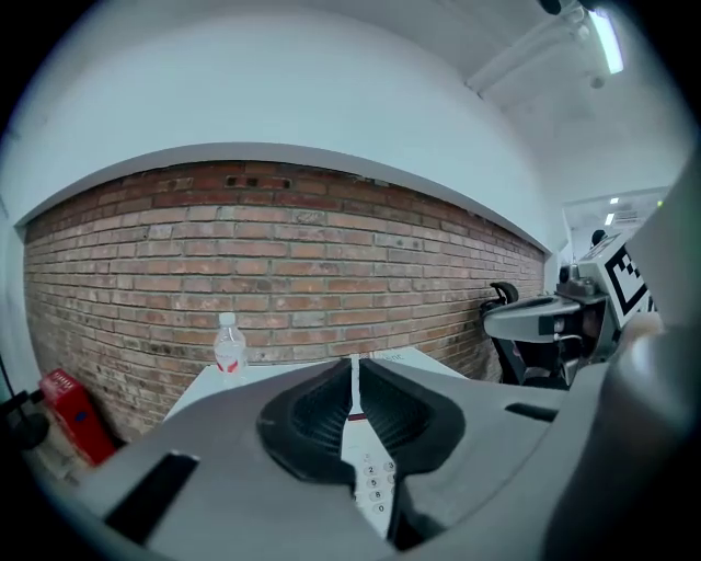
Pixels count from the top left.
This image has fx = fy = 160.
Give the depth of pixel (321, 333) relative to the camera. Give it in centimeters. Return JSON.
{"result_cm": 56.4}

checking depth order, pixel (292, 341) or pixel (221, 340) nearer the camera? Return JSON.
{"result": "pixel (221, 340)"}

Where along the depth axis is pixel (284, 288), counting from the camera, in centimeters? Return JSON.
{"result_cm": 52.0}

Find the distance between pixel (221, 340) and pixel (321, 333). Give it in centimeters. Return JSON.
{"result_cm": 33.4}

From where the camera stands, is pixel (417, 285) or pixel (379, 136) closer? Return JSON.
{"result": "pixel (379, 136)"}

